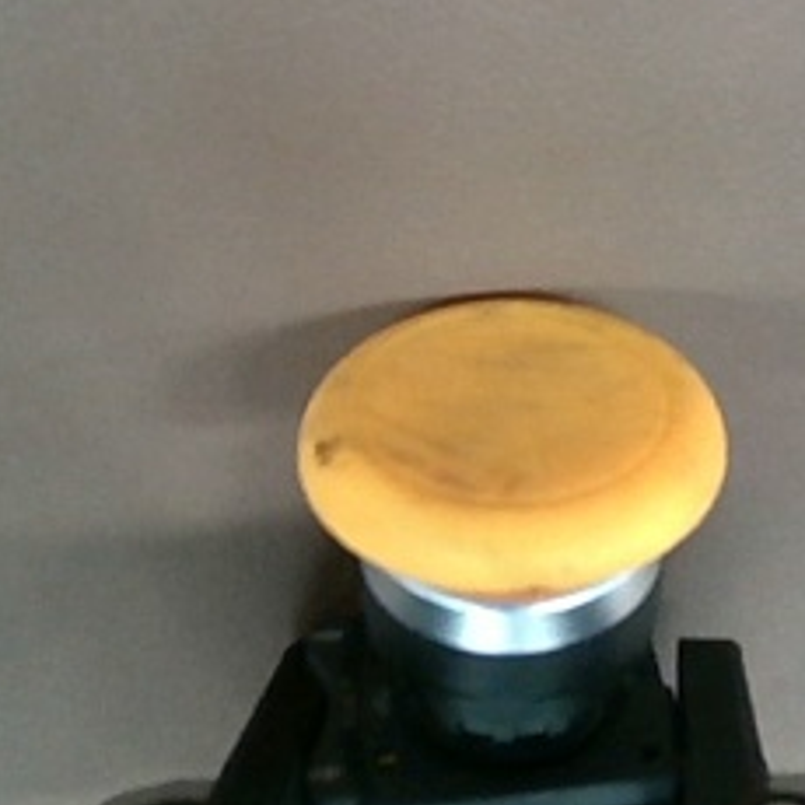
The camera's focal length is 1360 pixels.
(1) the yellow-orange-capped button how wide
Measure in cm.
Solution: 4.0 centimeters
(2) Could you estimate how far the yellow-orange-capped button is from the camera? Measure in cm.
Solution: 12.3 centimeters
